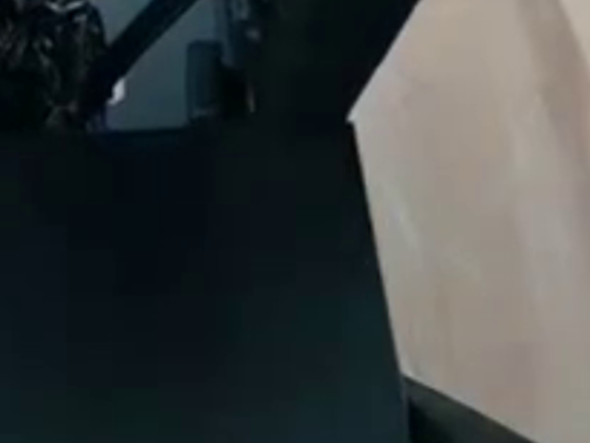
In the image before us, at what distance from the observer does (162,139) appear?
0.339ft

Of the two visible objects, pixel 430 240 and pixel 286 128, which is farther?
pixel 430 240

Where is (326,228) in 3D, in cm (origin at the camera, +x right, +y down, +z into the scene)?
(0.3, 0.1, 10.1)

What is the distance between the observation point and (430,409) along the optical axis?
96mm

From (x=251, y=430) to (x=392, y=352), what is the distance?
1.6 cm

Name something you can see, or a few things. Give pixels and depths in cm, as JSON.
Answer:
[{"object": "flat black cover", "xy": [151, 435], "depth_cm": 8.5}]

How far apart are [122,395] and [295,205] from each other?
0.028m

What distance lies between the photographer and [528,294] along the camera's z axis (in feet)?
0.579

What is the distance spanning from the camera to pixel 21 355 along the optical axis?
87 millimetres

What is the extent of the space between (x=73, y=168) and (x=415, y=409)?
4.3 centimetres

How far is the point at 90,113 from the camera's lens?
132 millimetres

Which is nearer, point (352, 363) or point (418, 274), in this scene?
point (352, 363)

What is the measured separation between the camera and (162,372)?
89mm

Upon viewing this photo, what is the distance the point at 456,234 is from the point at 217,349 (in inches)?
3.91

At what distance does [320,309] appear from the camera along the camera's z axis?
95mm

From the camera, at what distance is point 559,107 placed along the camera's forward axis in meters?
0.201

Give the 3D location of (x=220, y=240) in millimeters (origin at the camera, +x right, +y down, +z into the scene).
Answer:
(-8, 2, 98)
